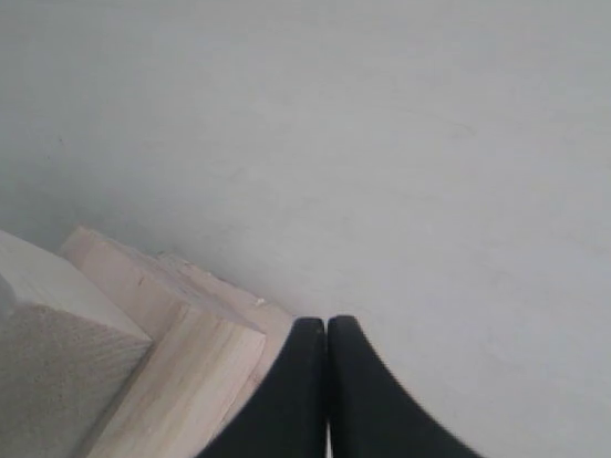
<question>Tell me how far into the scene the tower seen at [169, 362] sits, measured from the camera. No need to be exact. Don't use digits.</question>
<answer>seventeen centimetres</answer>
<question>distance from camera to the point at [54, 410]? No need to be exact. Don't use digits.</question>
<answer>fifteen centimetres</answer>
<question>Which one is farther, camera-wise: the point at [428, 448] or the point at [597, 222]?</question>
<answer>the point at [597, 222]</answer>
<question>What is the depth value of the point at [204, 243]? No need to be exact. Don't use digits.</question>
<answer>thirty-four centimetres</answer>
<question>What's the distance from my viewpoint to the point at [587, 251]? No need to be exact. Don't use digits.</question>
<answer>twenty-six centimetres</answer>
<question>hey which is further back, the point at [183, 27] or the point at [424, 227]</question>
<answer>the point at [183, 27]</answer>
